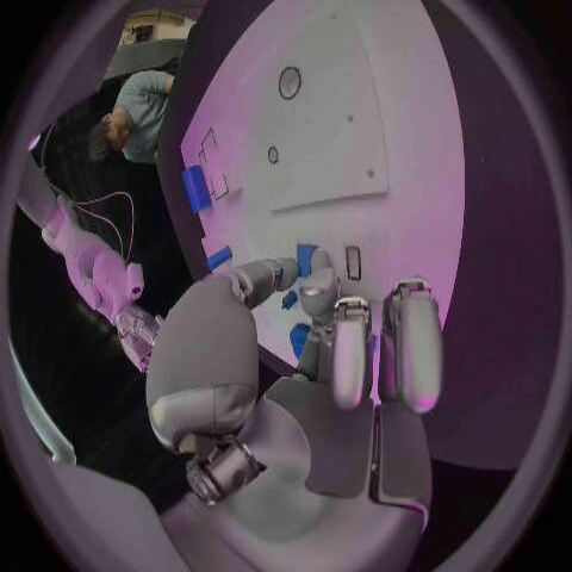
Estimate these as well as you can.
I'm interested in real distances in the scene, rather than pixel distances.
Operator: What is the direct line distance between point [285, 122] and point [260, 132]?
Robot: 31 mm
Operator: Could you work out the distance between point [300, 342] and point [377, 304]?
Robot: 112 mm
Operator: Tell me the distance between the camera and point [285, 122].
Robot: 102 mm
Operator: distance camera point [377, 304]
Robot: 126 mm
Operator: Report the depth value at point [346, 249].
Robot: 121 mm
Operator: Depth to point [284, 190], please.
Robot: 132 mm
